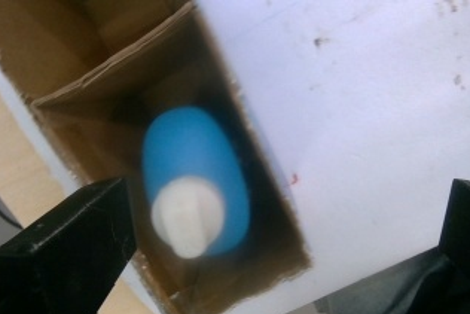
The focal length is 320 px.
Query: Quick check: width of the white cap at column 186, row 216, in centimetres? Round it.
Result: 3 cm.
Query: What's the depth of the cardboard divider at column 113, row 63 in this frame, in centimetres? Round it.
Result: 16 cm.
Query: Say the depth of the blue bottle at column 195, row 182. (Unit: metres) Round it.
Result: 0.15 m.
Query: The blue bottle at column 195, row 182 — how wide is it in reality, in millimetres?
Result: 51 mm.
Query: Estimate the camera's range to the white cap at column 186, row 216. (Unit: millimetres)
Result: 138 mm.
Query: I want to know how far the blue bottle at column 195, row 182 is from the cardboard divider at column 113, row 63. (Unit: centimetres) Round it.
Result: 7 cm.
